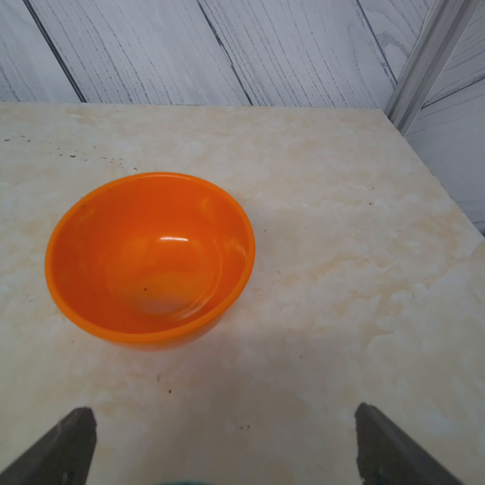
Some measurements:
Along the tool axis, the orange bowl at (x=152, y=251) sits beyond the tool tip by 10.2 cm.
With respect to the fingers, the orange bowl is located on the left.
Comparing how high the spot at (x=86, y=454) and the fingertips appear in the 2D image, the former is lower.
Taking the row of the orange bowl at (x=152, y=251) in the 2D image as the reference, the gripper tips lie below it.
